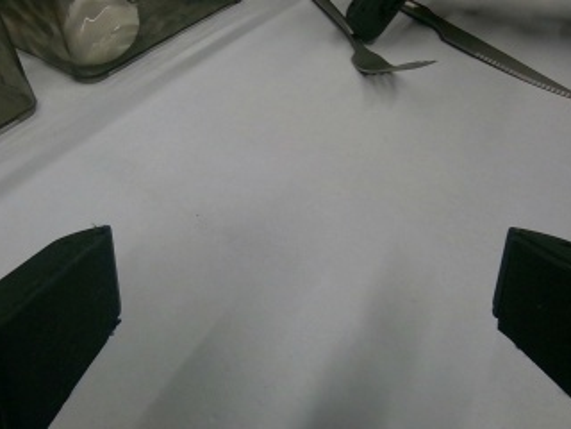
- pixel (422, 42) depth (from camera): 273 millimetres
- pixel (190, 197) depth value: 162 millimetres
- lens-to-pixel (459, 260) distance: 160 millimetres
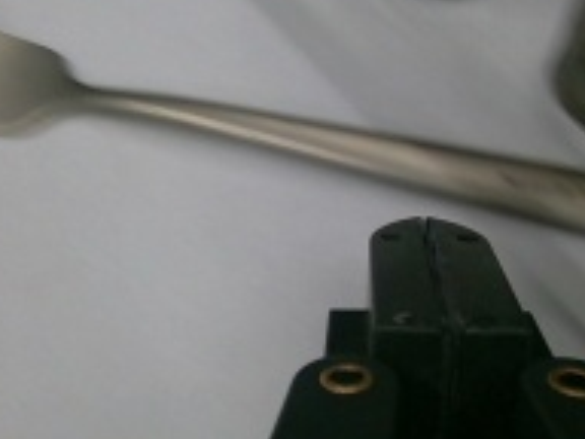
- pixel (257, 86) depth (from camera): 143 millimetres
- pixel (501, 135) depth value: 130 millimetres
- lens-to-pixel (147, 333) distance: 126 millimetres
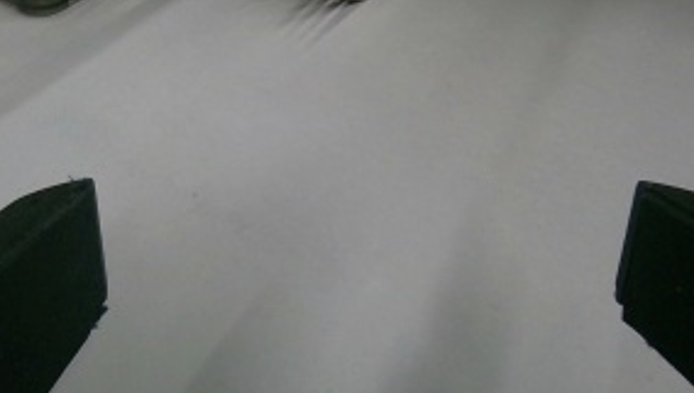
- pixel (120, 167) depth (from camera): 155 millimetres
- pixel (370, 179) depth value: 168 millimetres
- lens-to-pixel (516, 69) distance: 216 millimetres
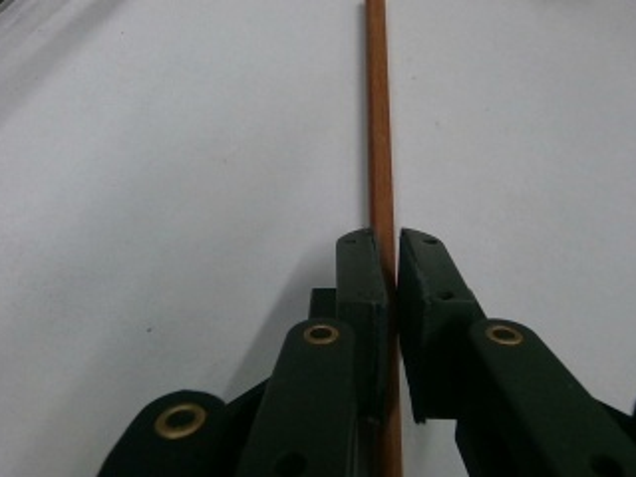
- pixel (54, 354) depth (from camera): 102 millimetres
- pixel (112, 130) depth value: 130 millimetres
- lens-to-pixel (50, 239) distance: 114 millimetres
